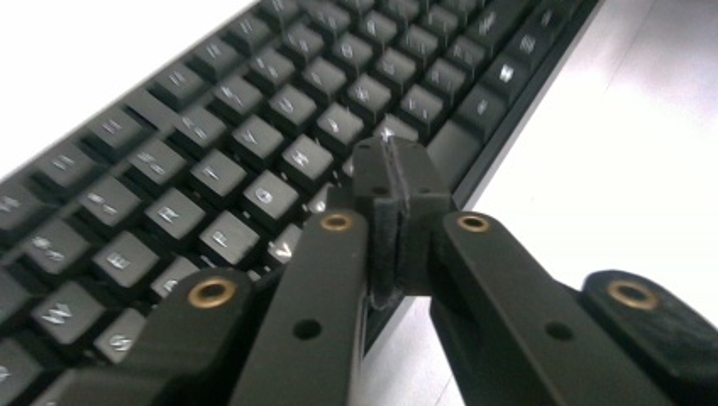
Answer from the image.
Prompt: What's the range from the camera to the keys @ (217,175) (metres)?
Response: Looks like 0.123 metres.

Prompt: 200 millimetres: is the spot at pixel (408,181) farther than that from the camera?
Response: no

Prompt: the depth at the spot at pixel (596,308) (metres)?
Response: 0.061 metres from the camera.

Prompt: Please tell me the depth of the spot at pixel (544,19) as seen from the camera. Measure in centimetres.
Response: I'd say 17.5 centimetres.

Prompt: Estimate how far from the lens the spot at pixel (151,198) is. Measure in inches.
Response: The camera is 4.7 inches from the spot at pixel (151,198).

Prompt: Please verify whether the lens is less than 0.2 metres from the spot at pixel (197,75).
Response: yes

